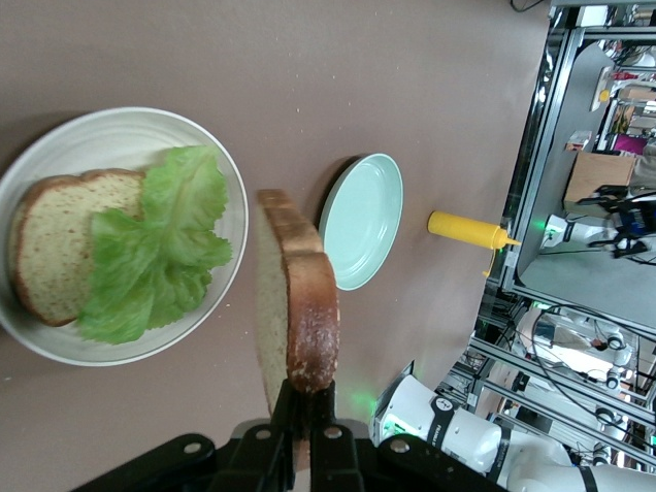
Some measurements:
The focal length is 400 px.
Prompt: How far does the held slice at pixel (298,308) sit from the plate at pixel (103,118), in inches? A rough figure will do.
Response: 9 inches

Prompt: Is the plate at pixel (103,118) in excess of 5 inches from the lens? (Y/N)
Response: Y

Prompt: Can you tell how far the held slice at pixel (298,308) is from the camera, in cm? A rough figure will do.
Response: 13 centimetres

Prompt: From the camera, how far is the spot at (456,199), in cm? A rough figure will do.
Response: 97 centimetres

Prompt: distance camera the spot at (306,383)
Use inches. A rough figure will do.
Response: 5 inches

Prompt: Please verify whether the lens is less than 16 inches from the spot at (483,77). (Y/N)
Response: N

